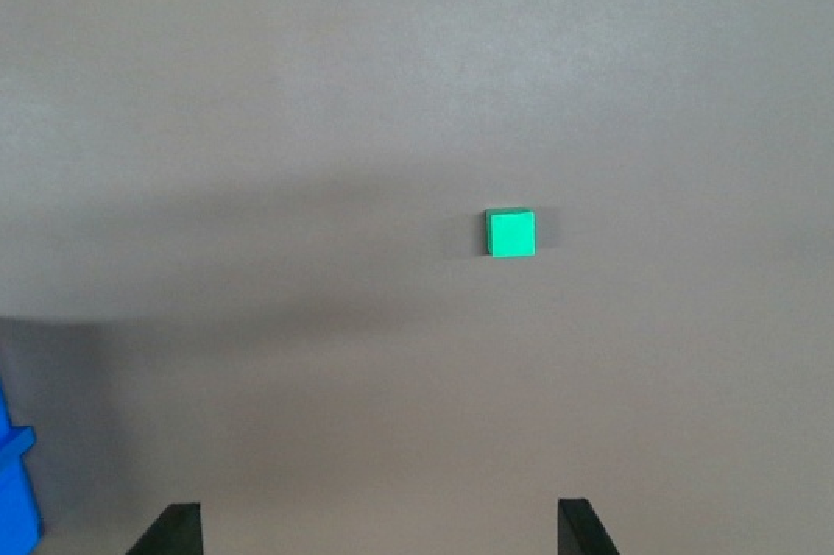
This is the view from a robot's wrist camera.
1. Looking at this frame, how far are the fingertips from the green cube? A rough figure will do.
About 36 cm
